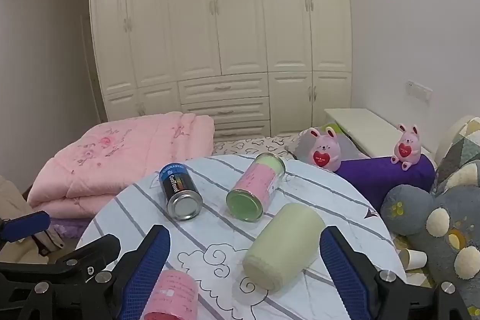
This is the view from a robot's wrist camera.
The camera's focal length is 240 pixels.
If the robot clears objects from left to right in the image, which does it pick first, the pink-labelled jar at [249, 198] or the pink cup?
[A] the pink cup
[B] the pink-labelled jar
[A] the pink cup
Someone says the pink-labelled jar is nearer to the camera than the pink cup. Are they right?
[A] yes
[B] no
[B] no
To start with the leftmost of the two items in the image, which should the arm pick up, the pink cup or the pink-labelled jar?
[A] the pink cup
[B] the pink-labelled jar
[A] the pink cup
